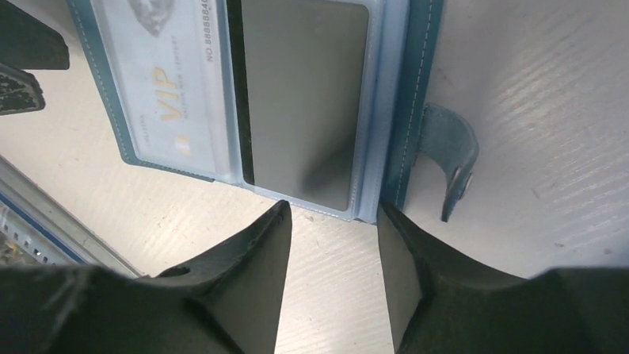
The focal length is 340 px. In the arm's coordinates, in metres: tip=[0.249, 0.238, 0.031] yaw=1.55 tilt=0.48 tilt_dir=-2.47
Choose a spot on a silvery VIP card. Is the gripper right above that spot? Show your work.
Silvery VIP card: at (170, 76)
Going straight down, the gripper lands at: (337, 201)
Offset right in the image ≈ -0.077 m
Offset up in the image ≈ 0.050 m
Image right, in the arm's axes = (cos(yaw), sin(yaw)) = (cos(1.55), sin(1.55)) = (0.021, 1.000)
Image up, in the arm's axes = (-sin(yaw), cos(yaw)) = (-1.000, 0.021)
Move = offset right × image right + offset up × image up = -0.077 × (0.021, 1.000) + 0.050 × (-1.000, 0.021) = (-0.052, -0.076) m
New position = tip + move = (0.249, 0.238) + (-0.052, -0.076) = (0.197, 0.162) m
Distance to move = √((-0.052)² + (-0.076)²) = 0.092 m
Lined up (within 0.02 m)? 0.092 ≥ 0.02, so no
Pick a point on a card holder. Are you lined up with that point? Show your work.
Card holder: at (421, 68)
Going straight down, the gripper lands at: (337, 201)
Offset right in the image ≈ 0.030 m
Offset up in the image ≈ 0.060 m
Image right, in the arm's axes = (cos(yaw), sin(yaw)) = (cos(1.55), sin(1.55)) = (0.021, 1.000)
Image up, in the arm's axes = (-sin(yaw), cos(yaw)) = (-1.000, 0.021)
Move = offset right × image right + offset up × image up = 0.030 × (0.021, 1.000) + 0.060 × (-1.000, 0.021) = (-0.059, 0.031) m
New position = tip + move = (0.249, 0.238) + (-0.059, 0.031) = (0.190, 0.269) m
Distance to move = √((-0.059)² + 0.031²) = 0.067 m
Lined up (within 0.02 m)? 0.067 ≥ 0.02, so no
